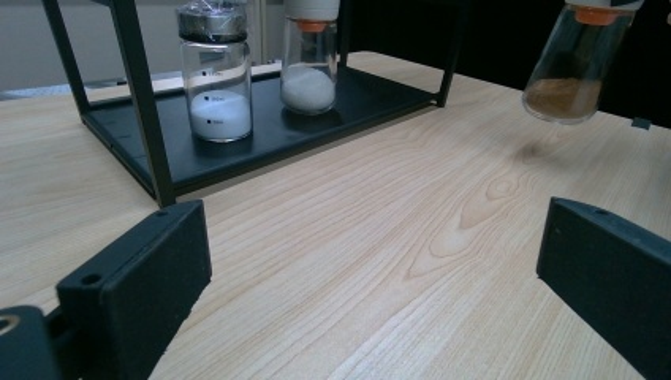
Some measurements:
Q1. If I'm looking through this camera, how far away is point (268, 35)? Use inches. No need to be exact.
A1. It's roughly 70 in from the lens.

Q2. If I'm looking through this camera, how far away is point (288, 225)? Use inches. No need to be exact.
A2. It's roughly 11 in from the lens.

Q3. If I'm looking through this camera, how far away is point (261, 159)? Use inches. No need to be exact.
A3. It's roughly 14 in from the lens.

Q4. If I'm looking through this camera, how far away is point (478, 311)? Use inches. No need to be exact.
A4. It's roughly 9 in from the lens.

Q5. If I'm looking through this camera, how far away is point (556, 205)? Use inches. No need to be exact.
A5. It's roughly 4 in from the lens.

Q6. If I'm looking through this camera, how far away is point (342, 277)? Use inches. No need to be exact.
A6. It's roughly 9 in from the lens.

